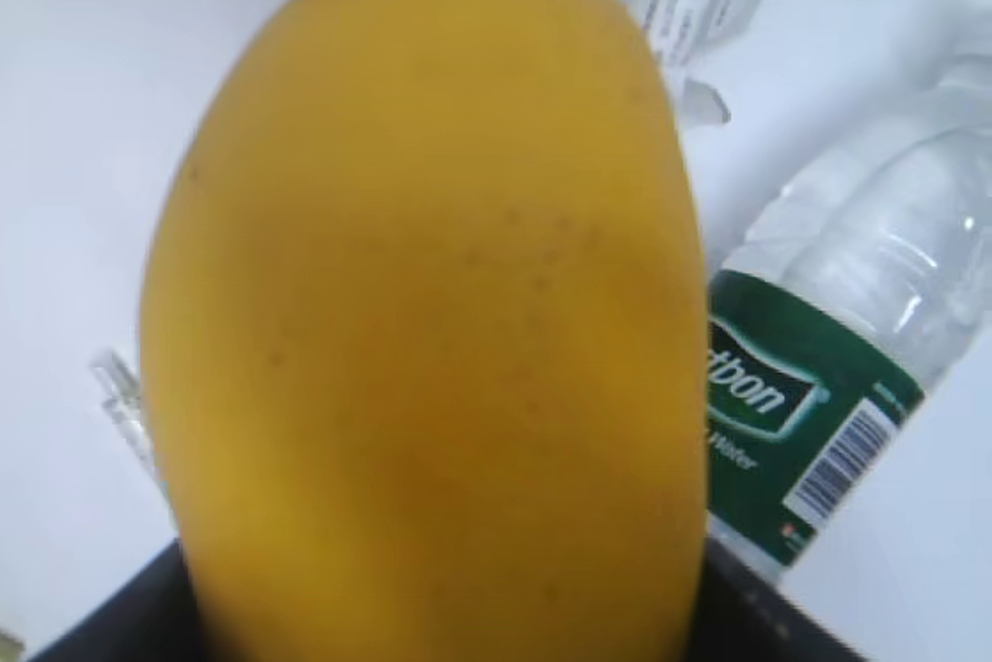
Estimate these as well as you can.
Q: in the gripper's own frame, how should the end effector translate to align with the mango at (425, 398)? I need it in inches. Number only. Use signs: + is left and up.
+0.1, +1.7
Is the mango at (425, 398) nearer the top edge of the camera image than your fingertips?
yes
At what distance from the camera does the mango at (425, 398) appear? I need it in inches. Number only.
3.0
